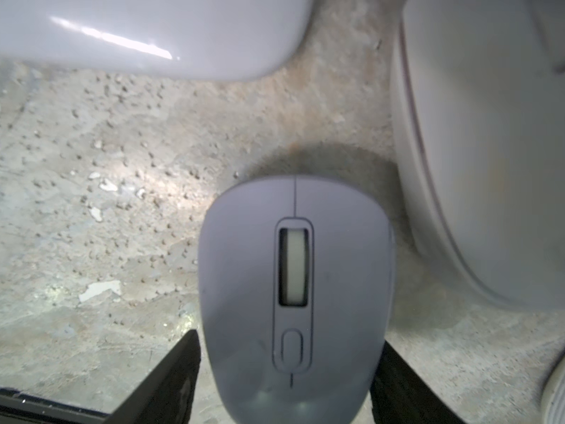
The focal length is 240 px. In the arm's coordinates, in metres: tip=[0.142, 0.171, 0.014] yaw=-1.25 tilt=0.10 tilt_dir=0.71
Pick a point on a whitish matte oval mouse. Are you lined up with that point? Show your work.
Whitish matte oval mouse: at (289, 358)
Spot straight below the gripper: (278, 318)
Offset right in the image ~ 0.004 m
Offset up in the image ~ 0.019 m, ignoring height (the point only appears below the landing spot because of the viewpoint)
Image right, in the arm's axes = (cos(yaw), sin(yaw)) = (cos(-1.25), sin(-1.25)) = (0.315, -0.949)
Image up, in the arm's axes = (-sin(yaw), cos(yaw)) = (0.949, 0.315)
Move = offset right * image right + offset up * image up = 0.004 * (0.315, -0.949) + 0.019 * (0.949, 0.315) = (0.019, 0.002) m
New position = tip + move = (0.142, 0.171) + (0.019, 0.002) = (0.161, 0.173) m
Length of the move = sqrt(0.019**2 + 0.002**2) = 0.019 m
Lined up (within 0.02 m)? 0.019 < 0.02, so yes
